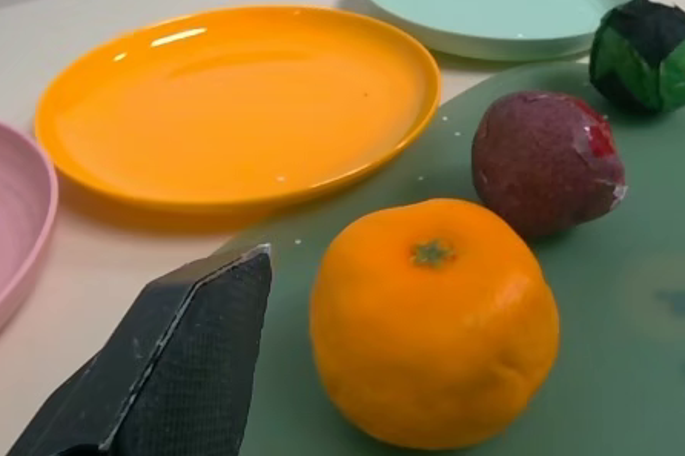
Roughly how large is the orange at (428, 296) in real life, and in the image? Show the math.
True span ≈ 6.7 cm
Opposite edges: (410, 205), (459, 447)
Span in pixels = √((459 - 410)² + (447 - 205)²) = 247 px
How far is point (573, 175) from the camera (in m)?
0.217
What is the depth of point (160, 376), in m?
0.064
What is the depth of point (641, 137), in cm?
30.6
